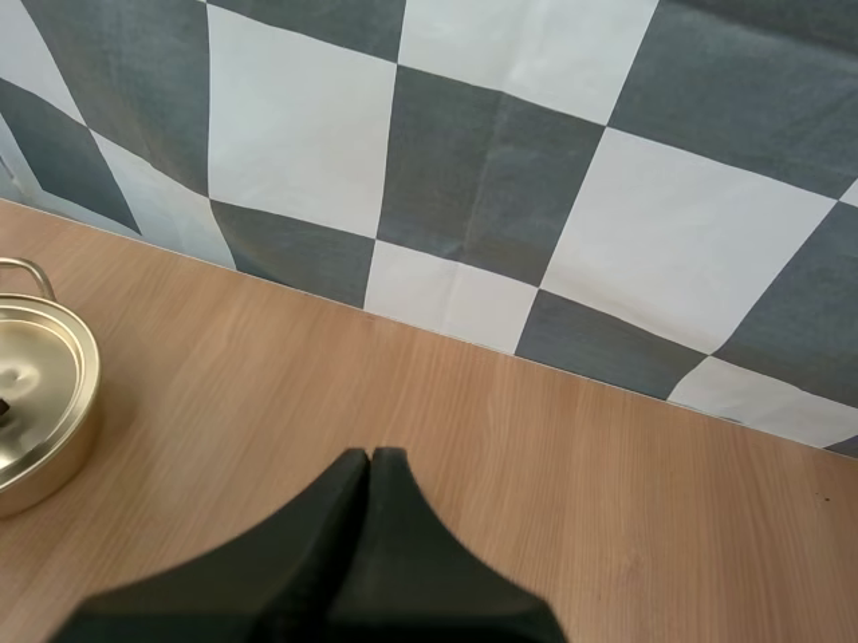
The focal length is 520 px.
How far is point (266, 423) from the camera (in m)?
0.43
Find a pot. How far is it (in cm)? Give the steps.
Position in the image: (48, 348)
Endpoints: (50, 284), (50, 493)
Size in pixels = 493 - 284 = 209 px
Real size ≈ 16.0 cm
Distance = focal length × real size / size in pixels = 520 × 16.0 / 209 = 39.8 cm
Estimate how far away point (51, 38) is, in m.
0.43
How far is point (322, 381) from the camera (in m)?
0.47
